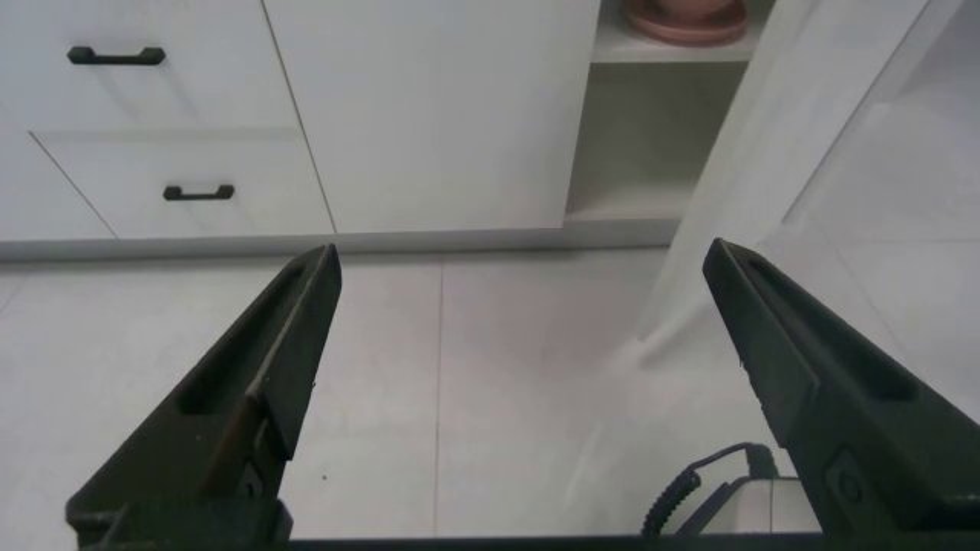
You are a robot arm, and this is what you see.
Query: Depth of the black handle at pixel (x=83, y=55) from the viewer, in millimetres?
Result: 583
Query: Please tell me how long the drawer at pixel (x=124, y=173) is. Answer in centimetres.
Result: 36.1
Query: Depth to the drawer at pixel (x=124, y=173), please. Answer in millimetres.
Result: 733
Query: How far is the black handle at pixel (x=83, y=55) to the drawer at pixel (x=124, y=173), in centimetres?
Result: 19.4
